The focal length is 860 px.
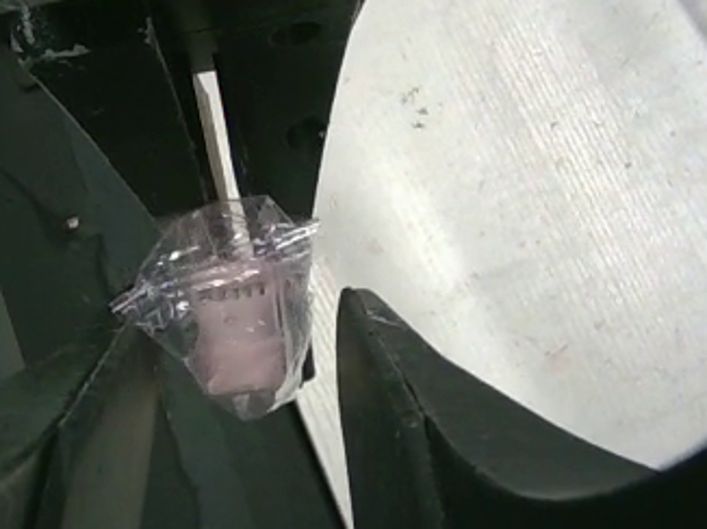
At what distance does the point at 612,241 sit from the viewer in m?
0.418

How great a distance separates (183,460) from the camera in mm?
448

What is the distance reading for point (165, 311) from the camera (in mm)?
124

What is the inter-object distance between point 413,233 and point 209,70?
0.303 metres

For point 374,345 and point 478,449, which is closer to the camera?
point 478,449

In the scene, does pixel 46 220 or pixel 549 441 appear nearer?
pixel 549 441

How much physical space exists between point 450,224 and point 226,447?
0.162 metres

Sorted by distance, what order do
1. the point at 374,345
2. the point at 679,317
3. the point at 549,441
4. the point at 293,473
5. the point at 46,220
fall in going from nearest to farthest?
the point at 549,441 < the point at 374,345 < the point at 679,317 < the point at 293,473 < the point at 46,220

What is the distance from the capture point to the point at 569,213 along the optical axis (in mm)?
423

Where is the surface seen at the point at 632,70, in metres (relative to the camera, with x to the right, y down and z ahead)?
(0.135, -0.095, 0.424)

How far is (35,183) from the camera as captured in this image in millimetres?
479

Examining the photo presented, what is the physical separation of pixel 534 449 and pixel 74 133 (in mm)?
444

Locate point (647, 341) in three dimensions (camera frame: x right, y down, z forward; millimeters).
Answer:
(134, 35, 411)

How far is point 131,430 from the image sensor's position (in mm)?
117

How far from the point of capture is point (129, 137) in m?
0.146

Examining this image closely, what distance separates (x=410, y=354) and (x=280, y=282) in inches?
1.14

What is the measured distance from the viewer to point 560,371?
417mm

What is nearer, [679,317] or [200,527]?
[679,317]

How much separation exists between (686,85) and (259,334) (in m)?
0.351

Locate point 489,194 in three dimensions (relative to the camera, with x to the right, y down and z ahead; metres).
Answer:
(0.066, -0.035, 0.431)

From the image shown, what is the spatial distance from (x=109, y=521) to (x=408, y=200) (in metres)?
0.349

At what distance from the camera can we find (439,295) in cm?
43.1

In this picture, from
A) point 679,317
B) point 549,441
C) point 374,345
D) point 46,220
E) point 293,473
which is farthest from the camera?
point 46,220
